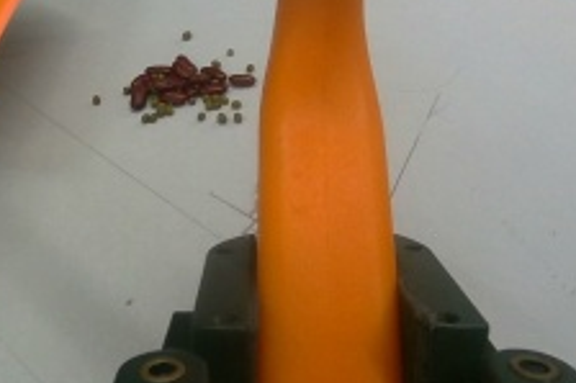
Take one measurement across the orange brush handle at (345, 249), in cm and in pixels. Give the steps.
Physical span ~ 2.1 cm
Edges: (261, 249), (392, 249)
Span in the image = 392 - 261 = 131 px
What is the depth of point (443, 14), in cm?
34.8
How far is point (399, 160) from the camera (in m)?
0.270
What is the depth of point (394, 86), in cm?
30.6
